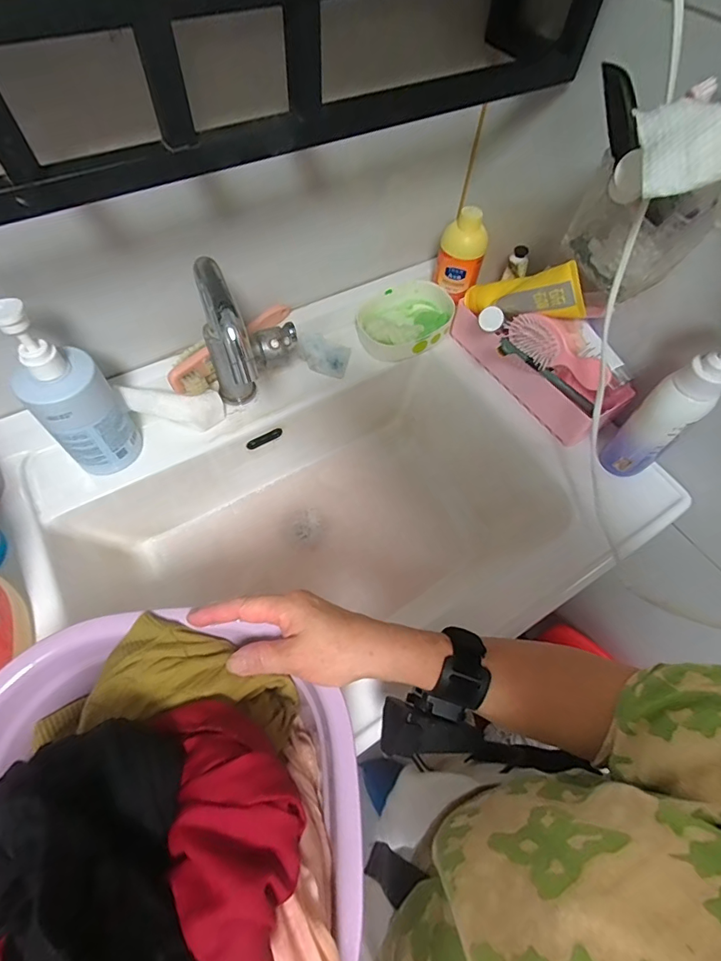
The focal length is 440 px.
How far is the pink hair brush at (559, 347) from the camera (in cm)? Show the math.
Opposite edges: (508, 324), (599, 368)
Actual size across the view ≈ 11.5 cm
Size in the image = sqrt((599 - 508)^2 + (368 - 324)^2) = 101 px
Depth = focal length * actual size / size in the image = 440 * 11.5 / 101 = 50.1 cm
